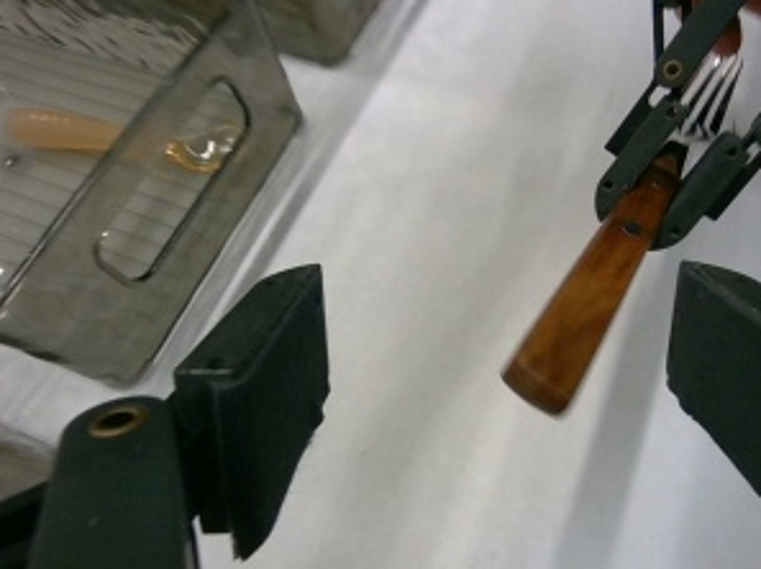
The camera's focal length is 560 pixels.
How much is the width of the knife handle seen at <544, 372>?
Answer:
0.5 inches
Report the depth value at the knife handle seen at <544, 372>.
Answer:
4.9 inches
